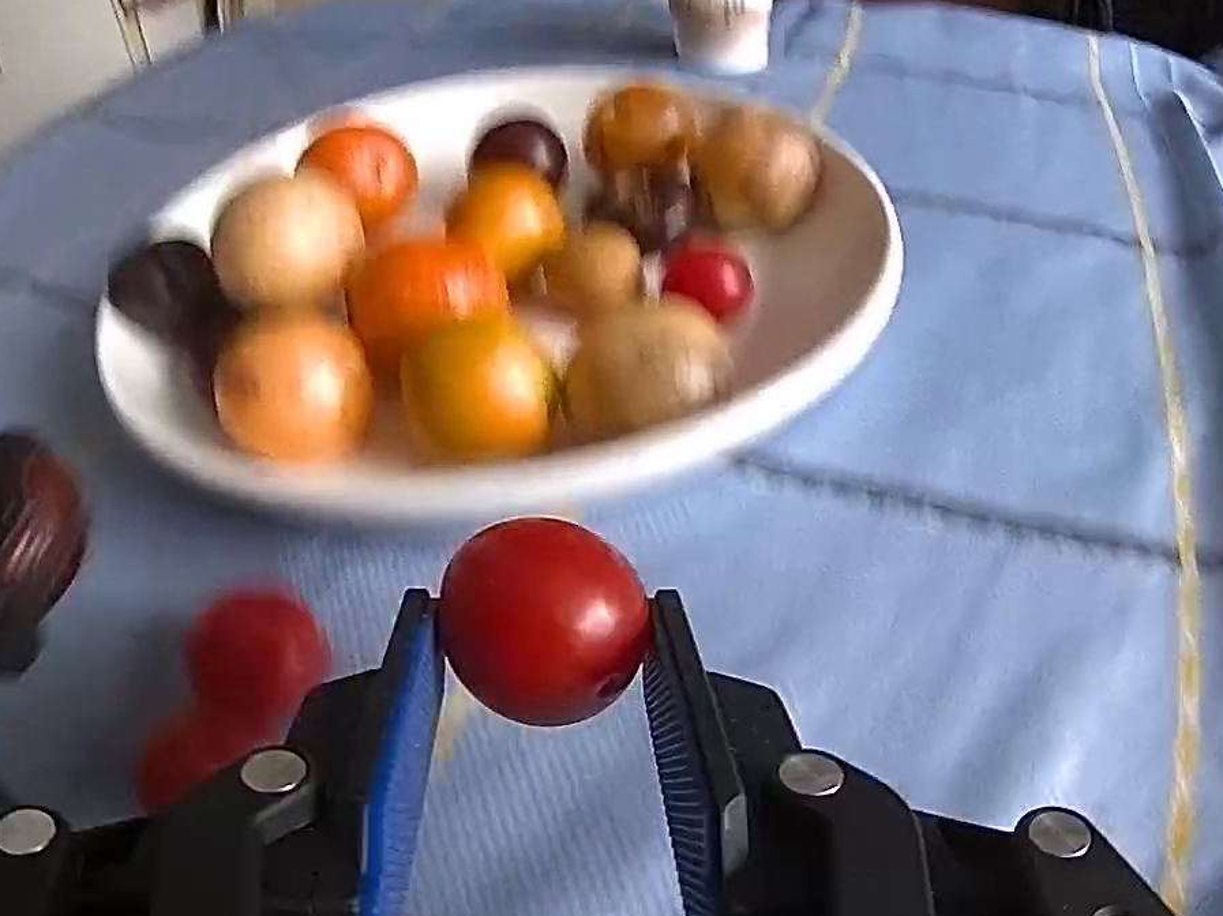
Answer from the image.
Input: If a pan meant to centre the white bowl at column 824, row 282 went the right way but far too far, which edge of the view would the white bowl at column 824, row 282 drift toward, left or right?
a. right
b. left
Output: b
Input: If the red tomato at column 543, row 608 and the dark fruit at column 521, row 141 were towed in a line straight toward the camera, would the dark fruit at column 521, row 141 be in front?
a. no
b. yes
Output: a
